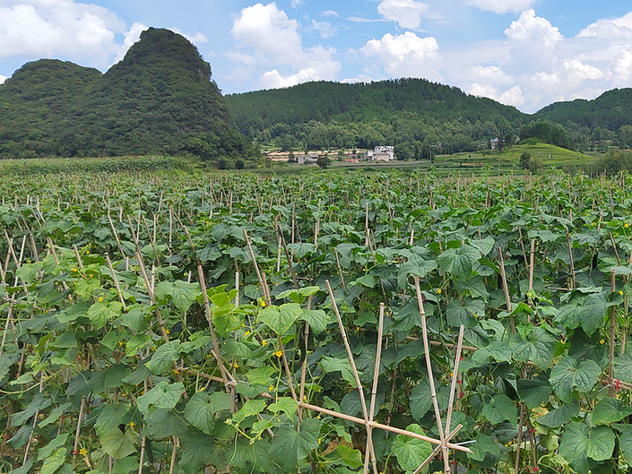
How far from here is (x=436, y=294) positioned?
8.00ft

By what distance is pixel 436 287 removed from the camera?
2.44 metres

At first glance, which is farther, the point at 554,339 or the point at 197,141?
the point at 197,141

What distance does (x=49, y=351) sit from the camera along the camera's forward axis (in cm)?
315

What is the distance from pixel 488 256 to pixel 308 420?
6.54 feet

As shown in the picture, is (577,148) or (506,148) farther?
(577,148)

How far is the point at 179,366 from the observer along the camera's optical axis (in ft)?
7.67

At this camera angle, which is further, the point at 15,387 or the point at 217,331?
the point at 15,387

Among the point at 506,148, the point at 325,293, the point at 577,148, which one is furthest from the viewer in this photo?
the point at 577,148

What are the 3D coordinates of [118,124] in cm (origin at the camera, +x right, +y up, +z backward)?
(-3691, 2102, -8020)

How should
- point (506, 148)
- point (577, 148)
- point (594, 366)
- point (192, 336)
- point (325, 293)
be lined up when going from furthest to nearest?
1. point (577, 148)
2. point (506, 148)
3. point (325, 293)
4. point (192, 336)
5. point (594, 366)

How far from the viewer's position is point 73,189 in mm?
10394

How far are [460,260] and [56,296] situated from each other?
248cm

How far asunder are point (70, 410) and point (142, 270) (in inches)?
52.3

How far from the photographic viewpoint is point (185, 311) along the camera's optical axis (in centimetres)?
211

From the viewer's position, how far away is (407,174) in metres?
12.6

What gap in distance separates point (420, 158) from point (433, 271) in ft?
197

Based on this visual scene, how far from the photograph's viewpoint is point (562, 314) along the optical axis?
1811 mm

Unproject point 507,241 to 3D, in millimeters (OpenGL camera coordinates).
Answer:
(1590, -37, -3421)

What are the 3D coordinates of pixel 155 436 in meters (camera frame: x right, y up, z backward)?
(-0.77, -0.96, -2.05)

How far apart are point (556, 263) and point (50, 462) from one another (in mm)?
4195

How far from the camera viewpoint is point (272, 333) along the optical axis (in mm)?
2115

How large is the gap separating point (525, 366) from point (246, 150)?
76.0 meters
